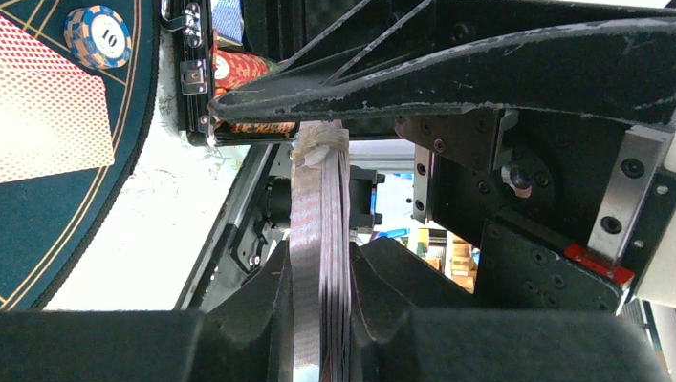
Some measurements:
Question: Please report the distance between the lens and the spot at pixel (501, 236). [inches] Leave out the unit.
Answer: 6.2

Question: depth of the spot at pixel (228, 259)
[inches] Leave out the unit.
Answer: 18.0

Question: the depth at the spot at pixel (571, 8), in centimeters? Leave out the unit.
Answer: 10.4

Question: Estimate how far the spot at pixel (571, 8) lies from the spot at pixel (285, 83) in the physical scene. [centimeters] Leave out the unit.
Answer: 7.9

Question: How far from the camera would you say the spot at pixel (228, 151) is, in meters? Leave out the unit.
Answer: 0.456

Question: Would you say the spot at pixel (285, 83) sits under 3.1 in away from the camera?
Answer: no

